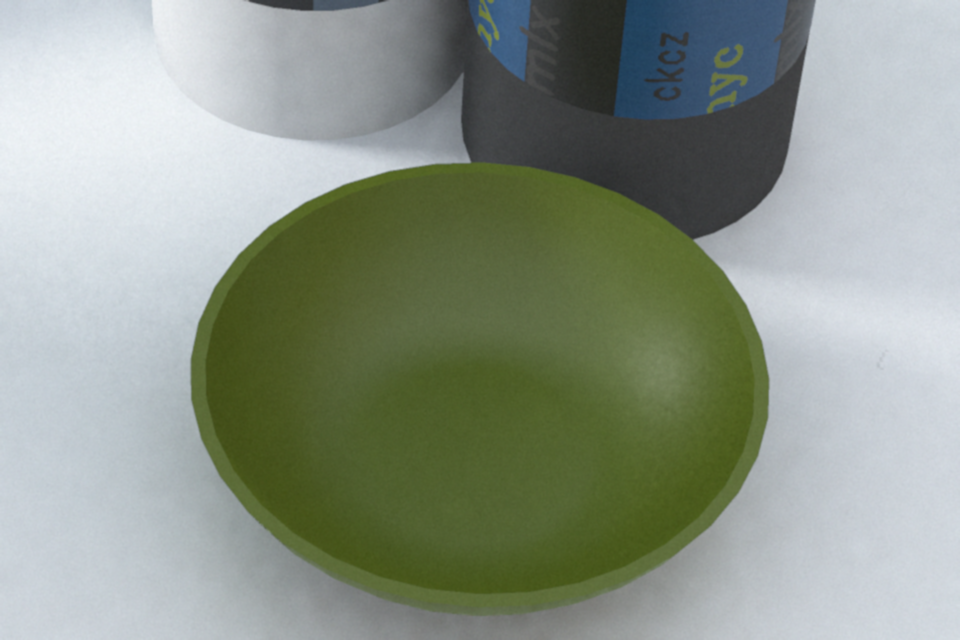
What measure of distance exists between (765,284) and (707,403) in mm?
55

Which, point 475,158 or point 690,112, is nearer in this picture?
point 690,112

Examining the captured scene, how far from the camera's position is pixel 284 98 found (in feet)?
2.080

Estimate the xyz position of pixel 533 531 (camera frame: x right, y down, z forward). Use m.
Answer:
(0.011, 0.043, 0.568)

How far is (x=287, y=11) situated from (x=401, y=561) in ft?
0.427

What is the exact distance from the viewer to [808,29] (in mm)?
610

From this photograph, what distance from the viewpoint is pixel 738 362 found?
56.9 cm

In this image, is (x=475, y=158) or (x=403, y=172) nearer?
(x=403, y=172)

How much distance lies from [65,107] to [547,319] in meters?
0.129

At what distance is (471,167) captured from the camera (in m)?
0.597

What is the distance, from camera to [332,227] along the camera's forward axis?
59.1cm

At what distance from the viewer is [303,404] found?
58.2 centimetres

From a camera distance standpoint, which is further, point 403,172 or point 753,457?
point 403,172

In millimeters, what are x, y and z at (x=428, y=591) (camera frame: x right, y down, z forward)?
(-10, 51, 524)

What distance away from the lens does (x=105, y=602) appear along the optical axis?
55.7 cm

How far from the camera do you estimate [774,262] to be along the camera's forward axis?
0.625m
